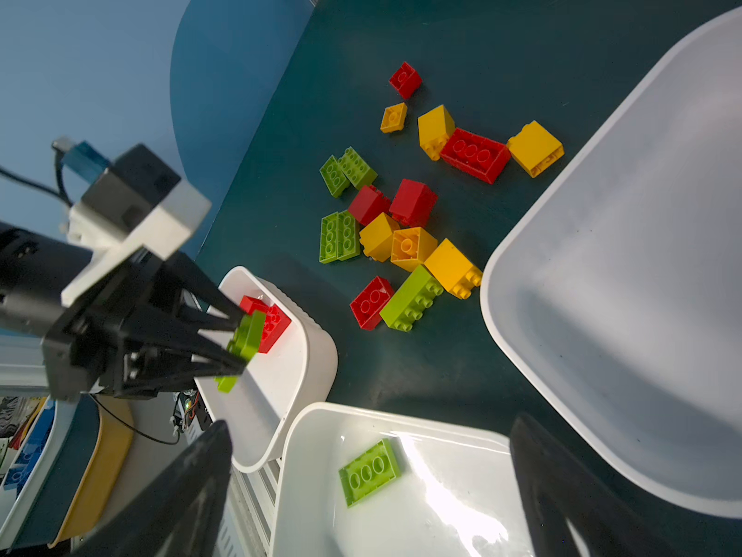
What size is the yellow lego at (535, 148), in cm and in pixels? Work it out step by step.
Actual span ≈ 4.0 cm
Endpoints: (520, 131), (549, 165)
Apparent span = √((549 − 520)² + (165 − 131)²) = 45 px
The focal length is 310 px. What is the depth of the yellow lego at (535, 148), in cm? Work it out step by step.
Distance = focal length × actual span / apparent span = 310 × 4.0 / 45 = 27.6 cm
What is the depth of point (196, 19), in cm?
62.1
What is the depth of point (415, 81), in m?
0.413
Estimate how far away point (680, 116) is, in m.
0.223
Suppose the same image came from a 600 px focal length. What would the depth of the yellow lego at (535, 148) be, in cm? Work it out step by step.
Distance = focal length × actual span / apparent span = 600 × 4.0 / 45 = 53.3 cm
